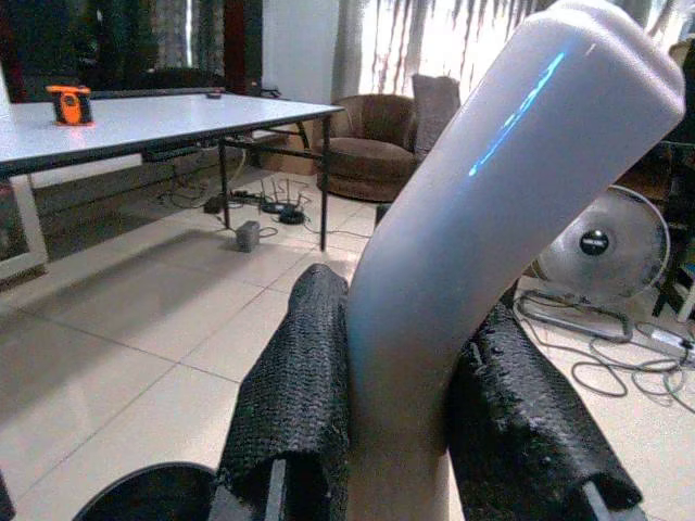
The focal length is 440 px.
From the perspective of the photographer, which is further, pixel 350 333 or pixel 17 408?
pixel 17 408

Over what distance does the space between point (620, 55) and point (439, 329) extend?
0.145 ft

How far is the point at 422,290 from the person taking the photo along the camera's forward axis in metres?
0.064

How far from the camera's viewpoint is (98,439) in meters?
0.955

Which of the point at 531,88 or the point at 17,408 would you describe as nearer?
the point at 531,88

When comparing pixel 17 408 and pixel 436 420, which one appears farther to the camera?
pixel 17 408

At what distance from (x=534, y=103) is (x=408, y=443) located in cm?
5.6

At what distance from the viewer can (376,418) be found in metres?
0.072

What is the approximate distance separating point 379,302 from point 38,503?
41.54 inches

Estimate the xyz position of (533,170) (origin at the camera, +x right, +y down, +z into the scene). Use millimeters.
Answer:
(26, -12, 61)

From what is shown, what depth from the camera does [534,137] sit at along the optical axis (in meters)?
0.060

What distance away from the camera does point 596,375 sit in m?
1.266

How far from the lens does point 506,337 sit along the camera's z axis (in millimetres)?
70

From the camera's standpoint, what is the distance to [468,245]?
0.063 meters

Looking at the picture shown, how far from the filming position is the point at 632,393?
1.202 m

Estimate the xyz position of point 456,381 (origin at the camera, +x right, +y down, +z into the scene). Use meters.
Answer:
(0.017, 0.020, 0.071)

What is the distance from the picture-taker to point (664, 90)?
0.201 ft

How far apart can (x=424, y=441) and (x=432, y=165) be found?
4.6 centimetres

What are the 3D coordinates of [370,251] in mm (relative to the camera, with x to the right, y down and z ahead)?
(4, -1, 72)

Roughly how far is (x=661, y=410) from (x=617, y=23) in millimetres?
1405
